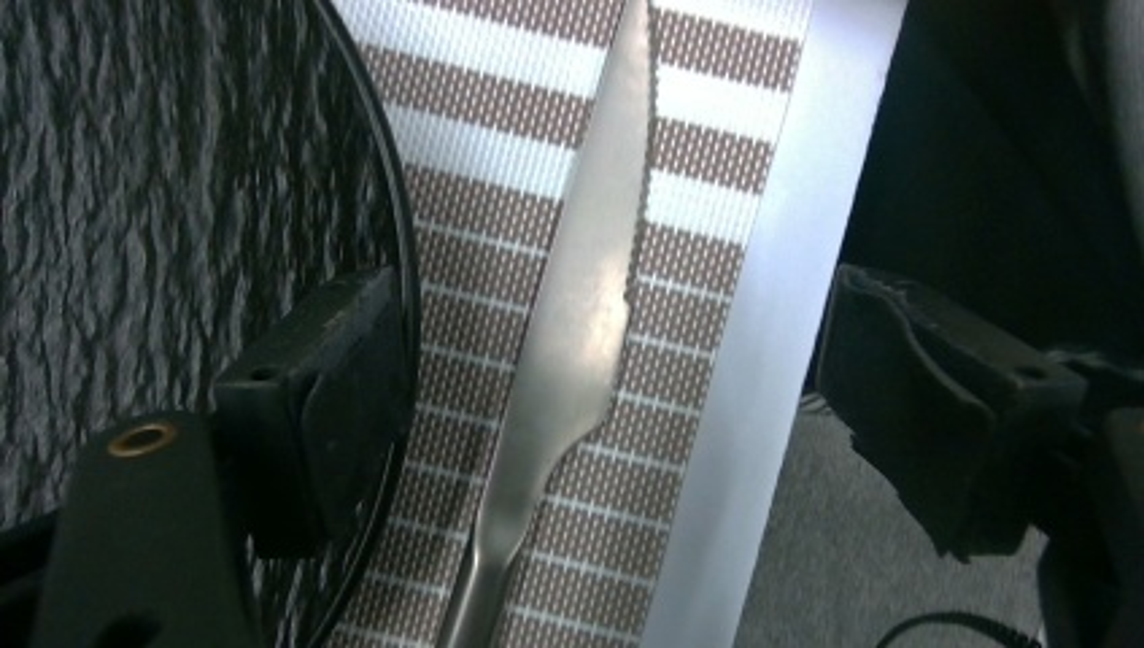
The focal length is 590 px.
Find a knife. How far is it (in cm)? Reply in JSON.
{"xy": [581, 325], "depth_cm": 12.6}
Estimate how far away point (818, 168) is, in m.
0.13
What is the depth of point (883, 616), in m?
0.78
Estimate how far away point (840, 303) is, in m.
0.10
